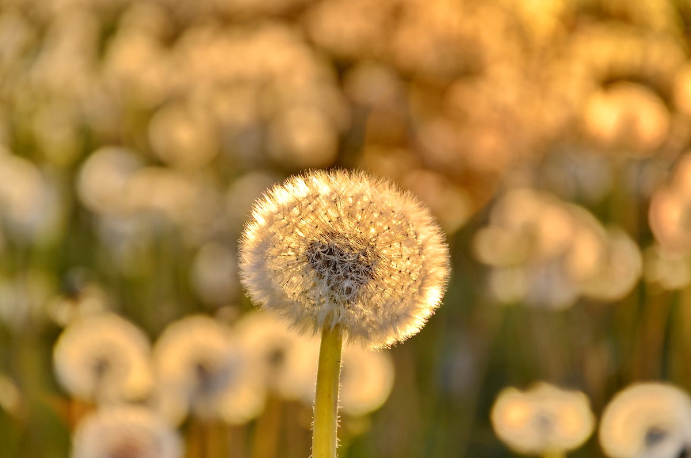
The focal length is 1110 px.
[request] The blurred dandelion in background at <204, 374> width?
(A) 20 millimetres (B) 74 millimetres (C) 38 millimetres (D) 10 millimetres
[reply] C
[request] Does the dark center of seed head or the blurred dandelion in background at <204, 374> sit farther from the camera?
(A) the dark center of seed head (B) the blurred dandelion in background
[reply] B
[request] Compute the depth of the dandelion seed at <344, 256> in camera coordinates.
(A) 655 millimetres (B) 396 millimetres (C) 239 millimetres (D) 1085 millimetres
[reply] C
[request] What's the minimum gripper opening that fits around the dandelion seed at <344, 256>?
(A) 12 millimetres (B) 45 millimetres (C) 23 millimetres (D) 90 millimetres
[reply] B
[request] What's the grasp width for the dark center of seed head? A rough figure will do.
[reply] 15 millimetres.
